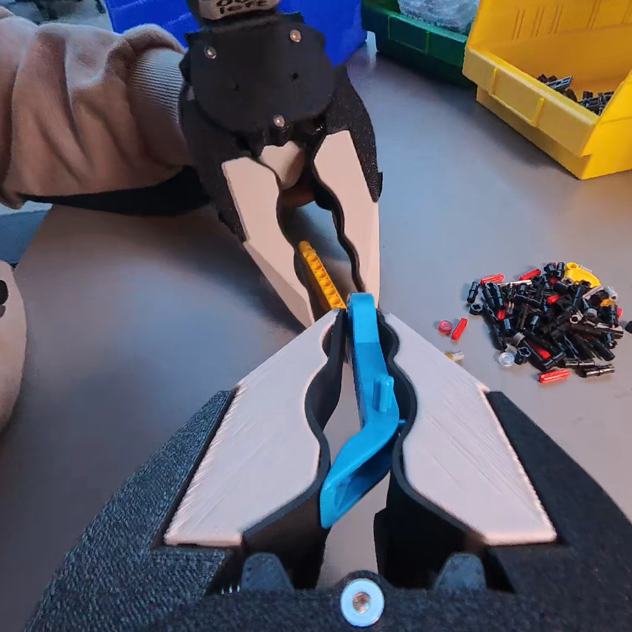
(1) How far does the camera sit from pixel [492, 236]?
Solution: 28.1cm.
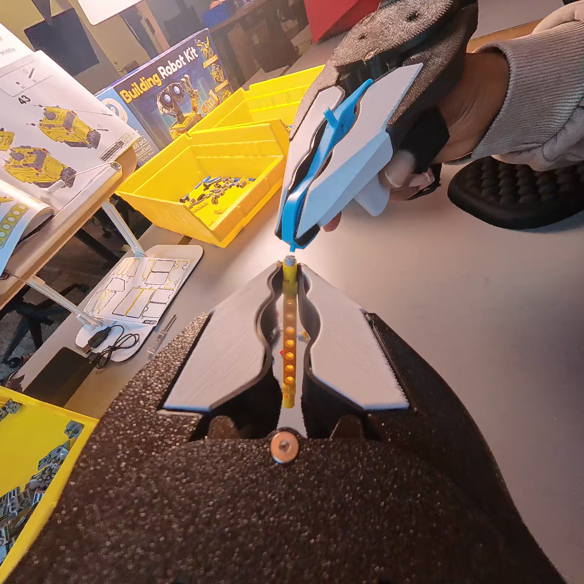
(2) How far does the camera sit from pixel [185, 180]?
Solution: 59.1cm.
